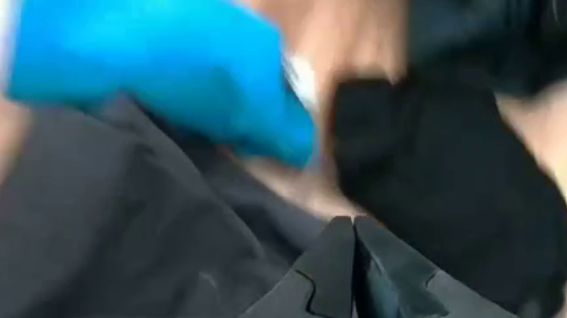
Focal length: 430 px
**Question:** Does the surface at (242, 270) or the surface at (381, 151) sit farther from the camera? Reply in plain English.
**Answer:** The surface at (381, 151), it's more distant.

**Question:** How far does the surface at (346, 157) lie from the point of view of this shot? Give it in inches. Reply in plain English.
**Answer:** It's about 11 in away.

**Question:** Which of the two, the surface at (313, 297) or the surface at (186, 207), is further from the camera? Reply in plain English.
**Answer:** Looks like the surface at (186, 207).

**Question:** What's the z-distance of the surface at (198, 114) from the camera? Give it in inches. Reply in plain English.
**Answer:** Its depth is about 10 in.

